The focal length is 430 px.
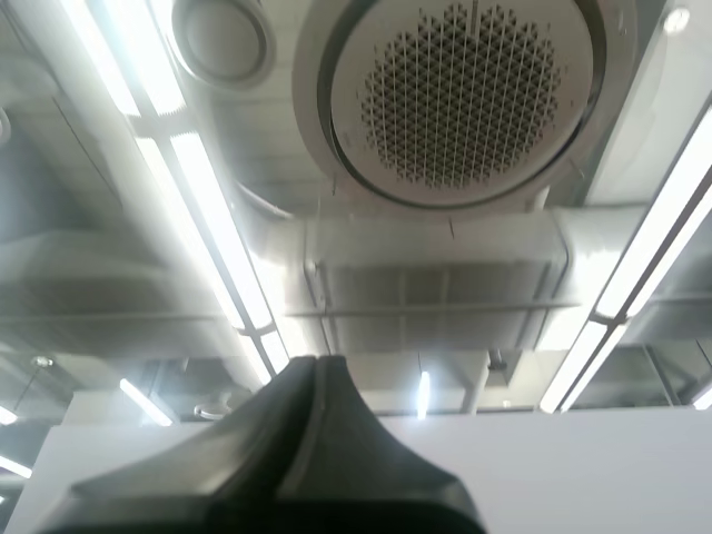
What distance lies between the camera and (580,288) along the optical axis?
1.48m

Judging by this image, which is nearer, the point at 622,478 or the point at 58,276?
the point at 622,478

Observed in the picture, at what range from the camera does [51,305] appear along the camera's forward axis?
5.442 ft

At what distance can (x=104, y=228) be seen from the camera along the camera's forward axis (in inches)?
66.33

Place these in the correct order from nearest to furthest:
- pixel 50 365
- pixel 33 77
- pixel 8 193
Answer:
pixel 33 77 < pixel 8 193 < pixel 50 365

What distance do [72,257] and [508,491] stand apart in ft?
5.58

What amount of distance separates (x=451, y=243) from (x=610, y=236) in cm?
53.2

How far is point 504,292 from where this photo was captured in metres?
1.49

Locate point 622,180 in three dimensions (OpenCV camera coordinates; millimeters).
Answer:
(884, -291, 1467)

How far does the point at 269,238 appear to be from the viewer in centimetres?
148.0

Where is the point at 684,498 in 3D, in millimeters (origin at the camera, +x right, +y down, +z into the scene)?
(414, 301, 554)

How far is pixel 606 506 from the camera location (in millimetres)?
552

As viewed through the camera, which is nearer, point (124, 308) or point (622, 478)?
point (622, 478)

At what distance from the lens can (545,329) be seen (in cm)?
162.7

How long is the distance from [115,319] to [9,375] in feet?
2.83

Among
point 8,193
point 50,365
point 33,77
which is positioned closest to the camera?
point 33,77

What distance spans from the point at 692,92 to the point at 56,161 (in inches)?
78.96

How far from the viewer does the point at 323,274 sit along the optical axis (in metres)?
1.42

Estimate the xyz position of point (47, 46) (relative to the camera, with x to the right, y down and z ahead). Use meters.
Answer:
(-0.847, -0.589, 1.147)

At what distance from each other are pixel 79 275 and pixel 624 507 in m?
1.73

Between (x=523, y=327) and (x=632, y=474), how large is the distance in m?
1.08

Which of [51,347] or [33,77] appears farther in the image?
[51,347]

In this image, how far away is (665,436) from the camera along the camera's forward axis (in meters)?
0.61
